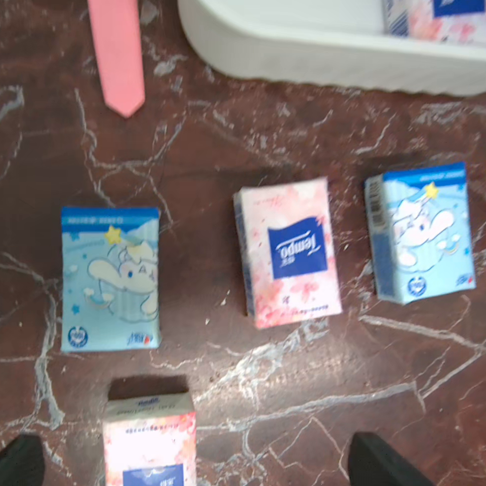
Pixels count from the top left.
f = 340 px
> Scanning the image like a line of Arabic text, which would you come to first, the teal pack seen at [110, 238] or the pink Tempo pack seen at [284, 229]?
the pink Tempo pack
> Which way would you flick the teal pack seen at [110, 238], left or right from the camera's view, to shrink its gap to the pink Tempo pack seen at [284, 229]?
right
